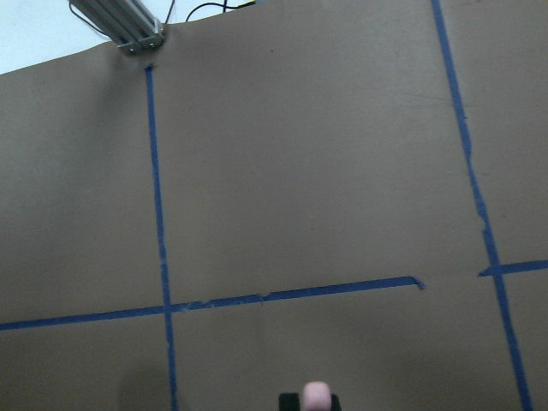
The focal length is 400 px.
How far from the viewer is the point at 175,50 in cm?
57.7

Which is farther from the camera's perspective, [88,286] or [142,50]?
[142,50]

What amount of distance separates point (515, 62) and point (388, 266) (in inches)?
11.14

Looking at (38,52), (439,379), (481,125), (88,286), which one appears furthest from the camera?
(38,52)

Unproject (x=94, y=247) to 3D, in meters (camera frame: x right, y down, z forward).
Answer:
(-0.253, 0.061, 0.555)

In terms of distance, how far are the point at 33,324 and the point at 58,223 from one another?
14.5cm

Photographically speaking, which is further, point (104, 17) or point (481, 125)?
point (104, 17)

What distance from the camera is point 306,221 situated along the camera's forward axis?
0.490 meters

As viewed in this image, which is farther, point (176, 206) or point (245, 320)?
point (176, 206)

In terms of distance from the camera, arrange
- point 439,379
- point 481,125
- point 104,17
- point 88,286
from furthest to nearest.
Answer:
point 88,286
point 104,17
point 481,125
point 439,379

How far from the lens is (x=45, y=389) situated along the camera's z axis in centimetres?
53.6

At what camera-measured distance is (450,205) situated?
0.454 m

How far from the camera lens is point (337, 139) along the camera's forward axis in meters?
0.498

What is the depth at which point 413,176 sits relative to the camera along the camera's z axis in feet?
1.538

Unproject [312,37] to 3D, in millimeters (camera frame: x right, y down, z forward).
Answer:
(51, -223, 530)

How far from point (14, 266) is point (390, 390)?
1.782ft

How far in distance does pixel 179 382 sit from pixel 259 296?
0.483 ft

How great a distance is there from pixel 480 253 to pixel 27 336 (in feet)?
1.980

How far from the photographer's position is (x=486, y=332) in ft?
1.391

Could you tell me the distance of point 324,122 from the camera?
50.6cm

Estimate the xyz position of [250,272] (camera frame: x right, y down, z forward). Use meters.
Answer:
(-0.031, 0.086, 0.496)

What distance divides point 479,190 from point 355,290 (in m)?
0.181

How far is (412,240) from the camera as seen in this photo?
1.501ft
